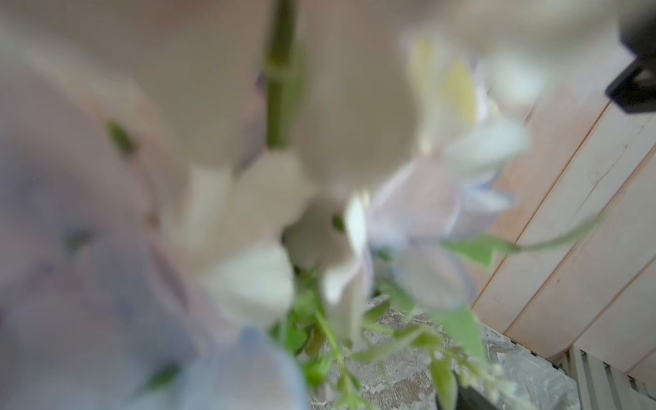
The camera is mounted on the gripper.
camera range to the point at (558, 365) = 50.6 centimeters
the point at (554, 125) depth estimate = 46.2 centimeters
more distant: the point at (513, 363) or the point at (540, 348) = the point at (540, 348)
nearer the camera, the point at (536, 357) or the point at (527, 316) = the point at (536, 357)
the point at (616, 332) distance from viewpoint = 47.2 centimeters
